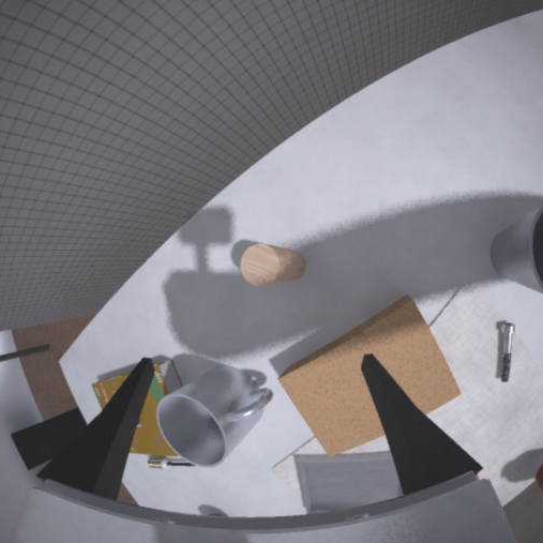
In the tool frame, the screwdriver located at [164, 463] is offset from the fingertips by 6.2 inches left, 14.5 inches down and 4.9 inches forward.
Projected onto the approach axis, the distance from the fingertips to the box located at [343, 386] comes to 3.4 inches.
Along its own axes, the gripper should go toward the tray located at [347, 481] by 4.4 inches right and 10.3 inches down.
